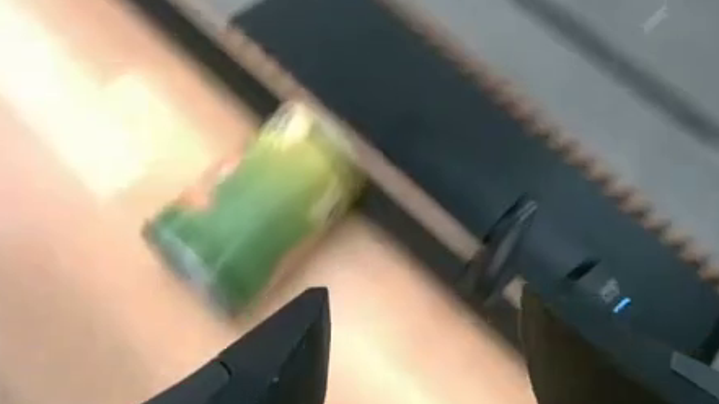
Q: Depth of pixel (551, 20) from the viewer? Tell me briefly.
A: Roughly 1.67m from the viewpoint.
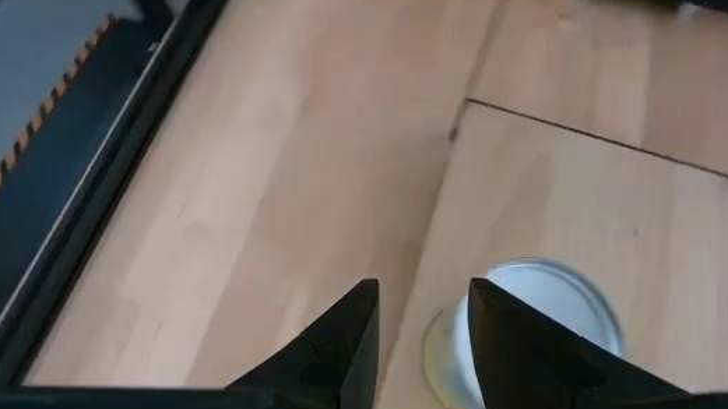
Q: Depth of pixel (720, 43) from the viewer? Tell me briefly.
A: Roughly 0.41m from the viewpoint.
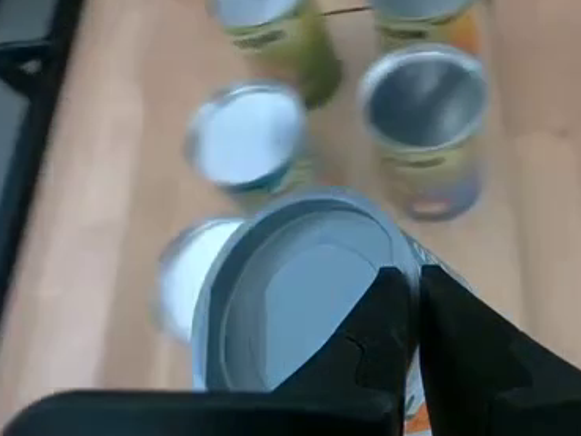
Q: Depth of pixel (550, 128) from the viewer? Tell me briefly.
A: Roughly 0.39m from the viewpoint.
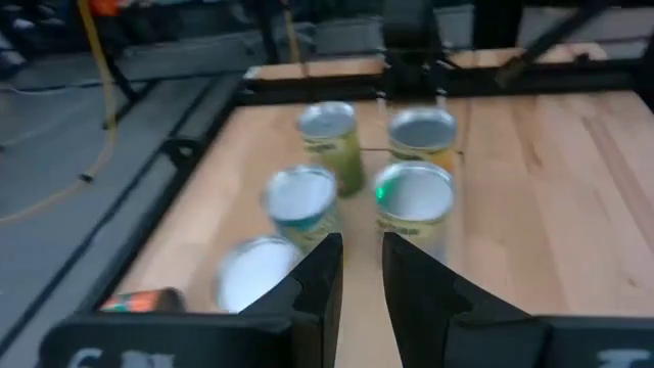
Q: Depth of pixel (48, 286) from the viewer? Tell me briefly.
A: Roughly 1.61m from the viewpoint.
